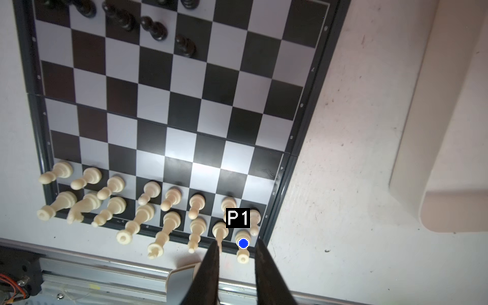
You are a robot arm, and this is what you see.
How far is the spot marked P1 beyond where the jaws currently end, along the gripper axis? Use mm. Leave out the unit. 59
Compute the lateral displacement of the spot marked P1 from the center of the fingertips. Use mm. right 10
